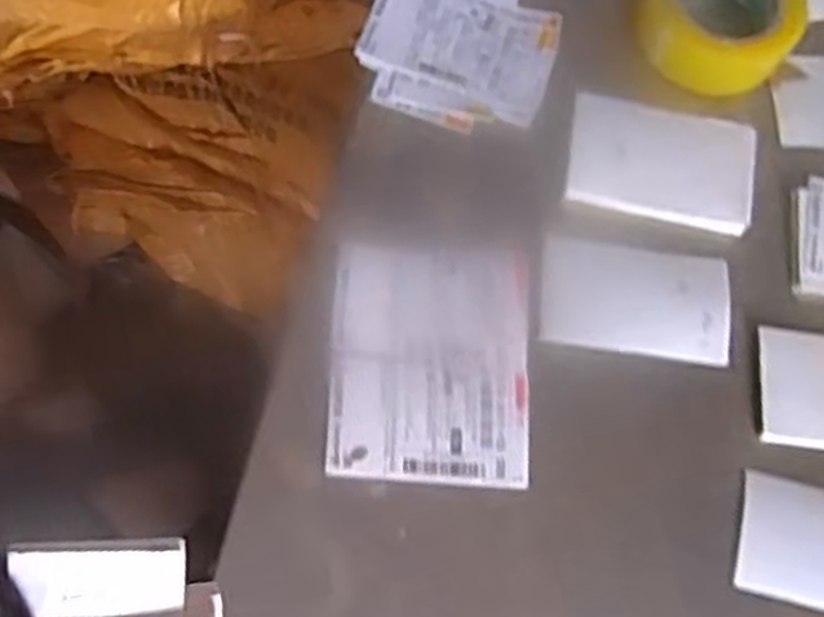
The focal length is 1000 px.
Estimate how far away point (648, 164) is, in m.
0.71
